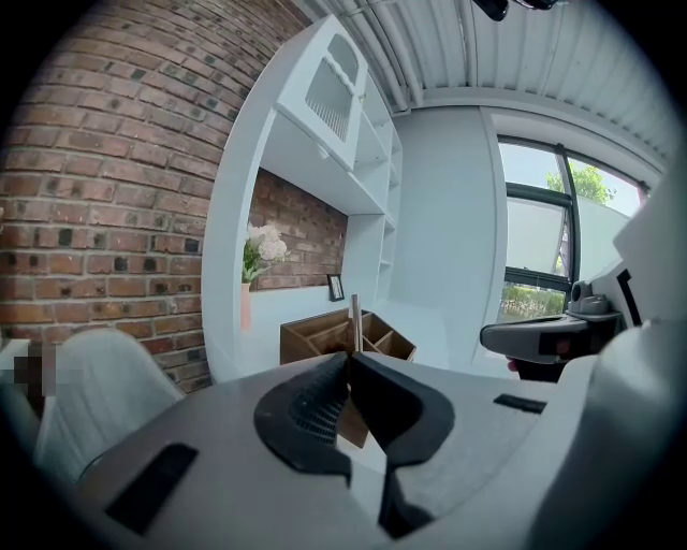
> Based on this photo, what's the distance between the spot at (407, 221) and the container at pixel (312, 337)? Use centimeters.
Close to 129.0 centimetres.
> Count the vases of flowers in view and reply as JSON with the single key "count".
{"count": 1}
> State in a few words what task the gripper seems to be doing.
Handling an item at a wooden organizer
> I want to know how far the spot at (288, 129) is from the spot at (251, 179). Use centimeters.
Close to 17.8 centimetres.
> What's the distance from my viewpoint to the spot at (407, 221)? Use centimeters.
I'd say 124.7 centimetres.
> need distance the spot at (273, 228) to the spot at (341, 185)
Use centimeters.
About 31.4 centimetres apart.
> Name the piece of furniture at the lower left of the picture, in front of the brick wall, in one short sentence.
It is a light grey chair.
